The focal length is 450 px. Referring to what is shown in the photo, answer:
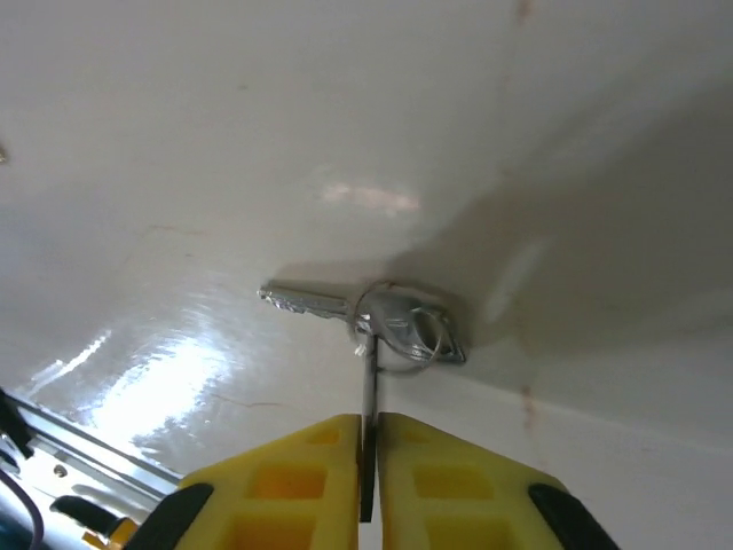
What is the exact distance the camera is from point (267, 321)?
0.120 metres

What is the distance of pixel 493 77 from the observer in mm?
65

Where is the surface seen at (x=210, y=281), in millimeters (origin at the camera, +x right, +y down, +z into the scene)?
(-42, 2, 122)

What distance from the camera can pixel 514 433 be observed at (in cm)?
10.2

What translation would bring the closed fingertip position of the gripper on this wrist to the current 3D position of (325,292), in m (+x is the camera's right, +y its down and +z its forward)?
(-0.010, -0.030, 0.011)

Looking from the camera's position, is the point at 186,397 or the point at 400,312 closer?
the point at 400,312

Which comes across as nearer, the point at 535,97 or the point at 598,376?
the point at 535,97

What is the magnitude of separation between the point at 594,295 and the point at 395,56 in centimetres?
5.1

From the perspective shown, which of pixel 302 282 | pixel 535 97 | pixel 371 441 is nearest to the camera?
pixel 535 97

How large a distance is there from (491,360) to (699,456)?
41 mm

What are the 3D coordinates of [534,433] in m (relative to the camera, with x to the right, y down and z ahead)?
(0.038, 0.035, 0.100)

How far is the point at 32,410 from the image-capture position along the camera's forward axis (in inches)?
11.03

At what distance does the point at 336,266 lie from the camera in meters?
0.099

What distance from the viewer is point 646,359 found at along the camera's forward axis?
78mm

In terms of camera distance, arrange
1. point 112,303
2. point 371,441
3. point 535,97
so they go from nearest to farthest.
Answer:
point 535,97 → point 371,441 → point 112,303

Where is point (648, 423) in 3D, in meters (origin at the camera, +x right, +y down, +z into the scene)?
(0.054, 0.028, 0.085)

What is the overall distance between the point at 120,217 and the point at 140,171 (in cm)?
2.1

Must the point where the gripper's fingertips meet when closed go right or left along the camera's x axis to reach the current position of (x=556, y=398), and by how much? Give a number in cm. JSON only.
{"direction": "right", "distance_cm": 3.8}

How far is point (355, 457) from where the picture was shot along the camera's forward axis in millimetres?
72

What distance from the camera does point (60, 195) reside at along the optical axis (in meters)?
0.132

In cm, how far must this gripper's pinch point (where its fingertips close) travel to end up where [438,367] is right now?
2.1

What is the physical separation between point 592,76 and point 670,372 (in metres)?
0.052

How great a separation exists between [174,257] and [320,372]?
0.051 meters

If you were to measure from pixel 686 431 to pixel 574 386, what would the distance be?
0.020 meters

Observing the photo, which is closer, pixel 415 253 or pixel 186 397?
pixel 415 253

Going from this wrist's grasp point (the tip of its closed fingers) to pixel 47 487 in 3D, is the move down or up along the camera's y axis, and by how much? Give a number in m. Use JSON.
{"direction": "down", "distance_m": 0.142}

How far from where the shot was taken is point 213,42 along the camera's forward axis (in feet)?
0.269
